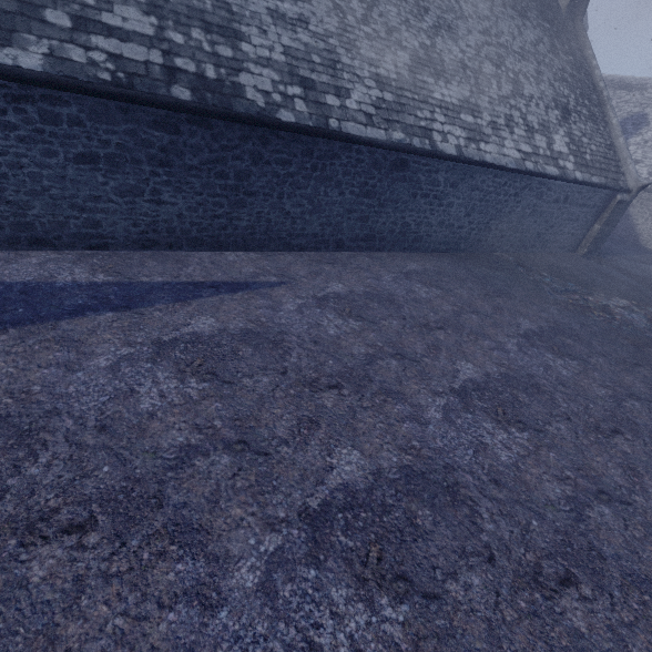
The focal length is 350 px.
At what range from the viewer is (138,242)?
24.5 feet

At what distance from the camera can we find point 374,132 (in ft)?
28.1

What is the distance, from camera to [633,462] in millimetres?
5268

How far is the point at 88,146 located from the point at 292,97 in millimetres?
4085

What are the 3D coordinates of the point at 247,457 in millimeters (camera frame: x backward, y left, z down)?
(-3951, 888, 1490)

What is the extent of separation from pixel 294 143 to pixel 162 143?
2.70 m

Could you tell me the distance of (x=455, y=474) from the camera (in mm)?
4384

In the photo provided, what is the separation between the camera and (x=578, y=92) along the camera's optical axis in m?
14.7

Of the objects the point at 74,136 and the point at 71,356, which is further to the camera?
the point at 74,136

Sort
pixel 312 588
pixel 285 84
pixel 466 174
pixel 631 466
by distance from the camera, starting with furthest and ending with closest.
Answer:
pixel 466 174, pixel 285 84, pixel 631 466, pixel 312 588

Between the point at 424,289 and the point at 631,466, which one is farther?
the point at 424,289

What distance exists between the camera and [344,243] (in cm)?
1003

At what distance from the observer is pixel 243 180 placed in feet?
25.6

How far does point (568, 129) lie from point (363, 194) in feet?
32.3

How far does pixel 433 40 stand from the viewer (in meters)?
10.6

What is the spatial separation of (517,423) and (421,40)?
1070 cm

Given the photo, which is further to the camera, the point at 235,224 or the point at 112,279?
the point at 235,224

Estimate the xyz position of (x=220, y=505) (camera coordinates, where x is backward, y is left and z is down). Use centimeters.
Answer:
(-344, 105, 177)

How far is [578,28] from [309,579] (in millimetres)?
22786

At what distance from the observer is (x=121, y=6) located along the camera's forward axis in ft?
20.5

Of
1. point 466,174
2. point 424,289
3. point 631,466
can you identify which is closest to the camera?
point 631,466

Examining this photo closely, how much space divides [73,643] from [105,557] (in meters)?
0.56

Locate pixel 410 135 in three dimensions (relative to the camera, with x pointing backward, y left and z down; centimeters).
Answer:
(-919, -214, -480)
